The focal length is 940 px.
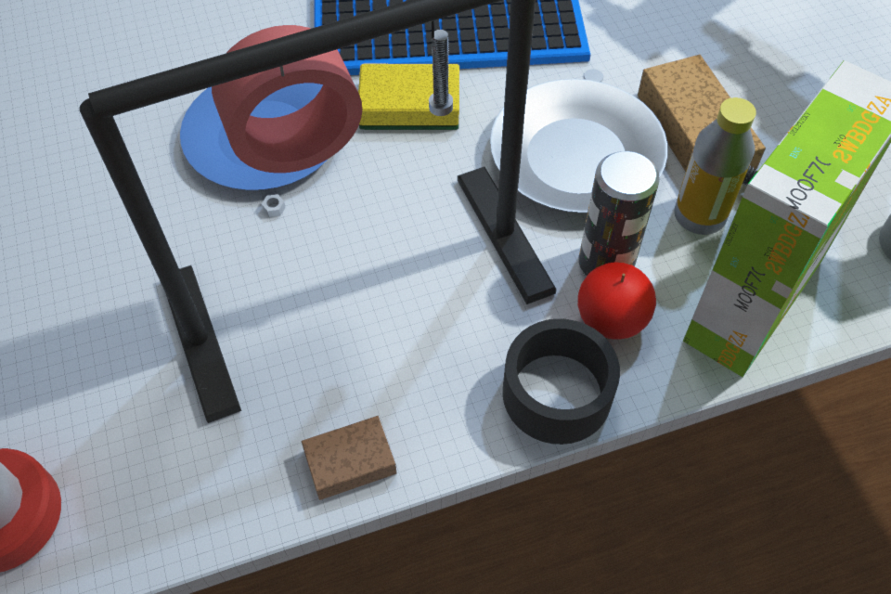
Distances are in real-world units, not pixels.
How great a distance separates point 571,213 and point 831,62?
36.5 centimetres

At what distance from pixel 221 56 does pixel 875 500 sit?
1.41 metres

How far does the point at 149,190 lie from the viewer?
94.6 cm

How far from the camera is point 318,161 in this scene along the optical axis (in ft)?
2.37

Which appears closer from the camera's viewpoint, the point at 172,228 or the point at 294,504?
the point at 294,504

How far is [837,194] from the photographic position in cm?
65.6

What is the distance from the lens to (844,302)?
2.857ft

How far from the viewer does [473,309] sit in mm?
869

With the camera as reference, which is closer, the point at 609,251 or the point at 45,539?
the point at 45,539

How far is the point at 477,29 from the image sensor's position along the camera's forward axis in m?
1.04

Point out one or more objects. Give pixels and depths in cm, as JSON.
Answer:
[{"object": "nut", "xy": [275, 210], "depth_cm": 91.9}]

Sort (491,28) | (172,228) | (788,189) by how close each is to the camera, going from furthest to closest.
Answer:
(491,28)
(172,228)
(788,189)

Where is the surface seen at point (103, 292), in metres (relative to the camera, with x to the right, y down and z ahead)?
(-0.319, -0.004, 0.881)

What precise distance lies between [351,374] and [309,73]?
29.0 cm

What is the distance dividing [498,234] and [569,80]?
0.21 meters

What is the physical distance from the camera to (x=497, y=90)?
1.02m

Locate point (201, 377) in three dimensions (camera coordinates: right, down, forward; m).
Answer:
(-0.211, 0.070, 0.819)

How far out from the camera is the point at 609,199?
0.78m
